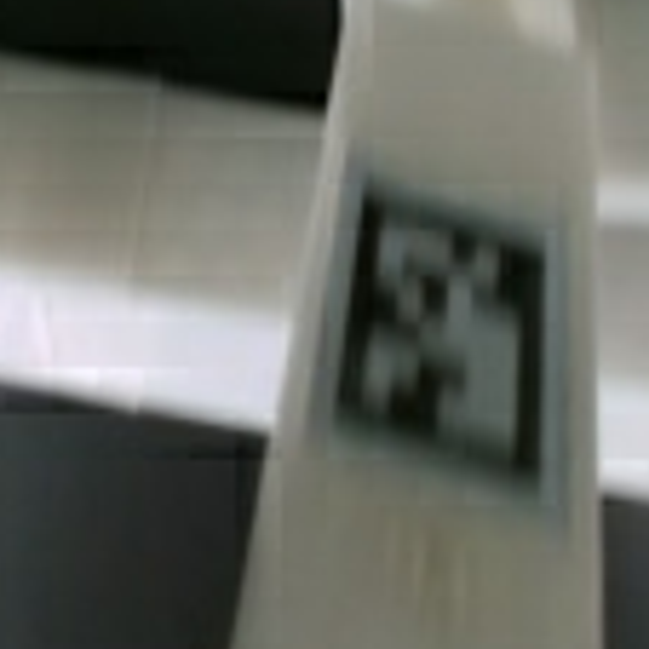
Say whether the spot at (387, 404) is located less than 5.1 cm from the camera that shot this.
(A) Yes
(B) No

(B)

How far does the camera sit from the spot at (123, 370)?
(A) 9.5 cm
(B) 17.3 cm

(B)

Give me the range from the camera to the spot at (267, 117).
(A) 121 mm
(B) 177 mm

(B)

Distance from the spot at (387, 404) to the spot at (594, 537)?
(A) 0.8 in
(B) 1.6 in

(A)

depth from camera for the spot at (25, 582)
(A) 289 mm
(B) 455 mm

(A)

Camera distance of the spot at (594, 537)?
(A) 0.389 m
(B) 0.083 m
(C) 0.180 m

(B)

